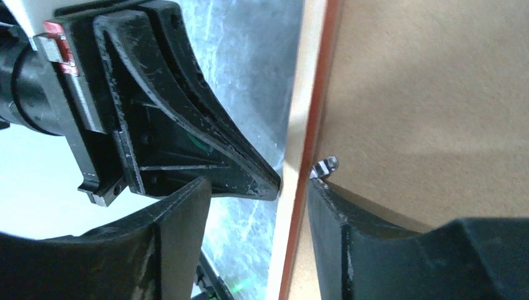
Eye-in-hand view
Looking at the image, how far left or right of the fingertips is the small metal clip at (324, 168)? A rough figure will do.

3 cm right

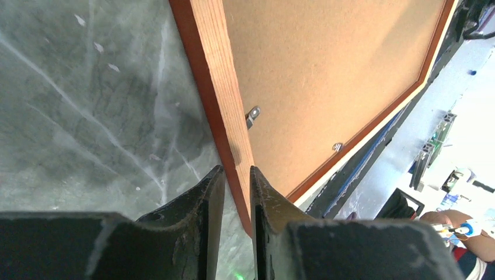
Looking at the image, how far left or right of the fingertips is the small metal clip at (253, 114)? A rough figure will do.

1 cm right

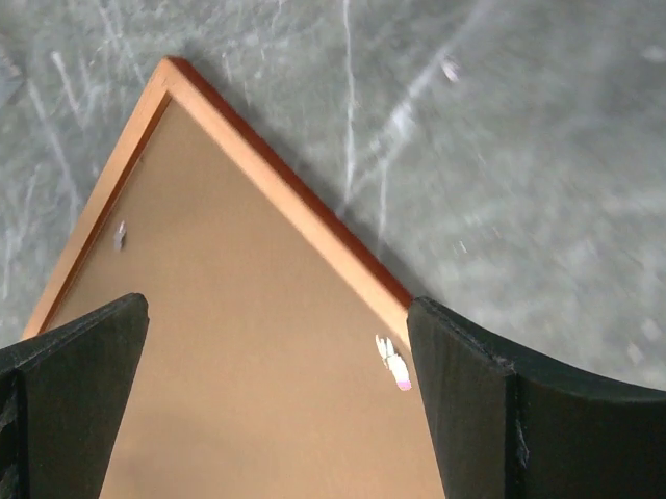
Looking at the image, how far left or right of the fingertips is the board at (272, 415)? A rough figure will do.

1 cm left

